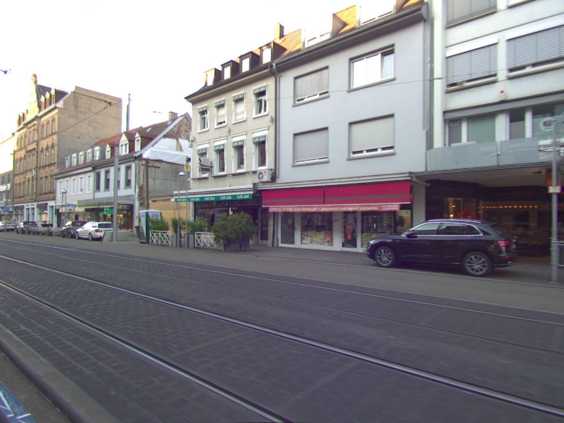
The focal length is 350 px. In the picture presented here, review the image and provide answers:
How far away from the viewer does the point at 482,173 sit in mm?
13281

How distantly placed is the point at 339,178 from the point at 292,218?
12.0ft

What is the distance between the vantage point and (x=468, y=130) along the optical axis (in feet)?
49.0

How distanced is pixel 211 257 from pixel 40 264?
6.56 metres

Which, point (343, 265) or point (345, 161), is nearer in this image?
point (343, 265)

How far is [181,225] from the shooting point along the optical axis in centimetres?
2086

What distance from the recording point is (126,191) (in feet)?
109

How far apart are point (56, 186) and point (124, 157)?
712 inches

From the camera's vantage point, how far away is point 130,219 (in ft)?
110

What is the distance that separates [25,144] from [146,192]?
133ft

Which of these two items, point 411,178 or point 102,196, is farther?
point 102,196

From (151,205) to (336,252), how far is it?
1882 centimetres

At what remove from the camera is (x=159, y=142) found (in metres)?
33.7

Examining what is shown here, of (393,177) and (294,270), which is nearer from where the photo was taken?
(294,270)

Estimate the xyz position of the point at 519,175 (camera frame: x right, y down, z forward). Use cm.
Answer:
(892, -130, 1343)

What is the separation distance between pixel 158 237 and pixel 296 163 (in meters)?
9.87

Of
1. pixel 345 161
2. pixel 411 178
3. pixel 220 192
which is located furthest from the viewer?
pixel 220 192

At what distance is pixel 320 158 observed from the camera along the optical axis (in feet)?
62.6

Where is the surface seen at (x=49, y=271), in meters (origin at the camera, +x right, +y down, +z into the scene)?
(-6.52, 1.65, 9.74)

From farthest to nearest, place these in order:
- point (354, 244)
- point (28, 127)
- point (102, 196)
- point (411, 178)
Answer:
point (28, 127), point (102, 196), point (354, 244), point (411, 178)

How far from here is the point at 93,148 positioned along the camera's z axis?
134ft

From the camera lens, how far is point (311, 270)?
37.7 feet

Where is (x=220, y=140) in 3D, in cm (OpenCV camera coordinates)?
(-429, -478, 2437)
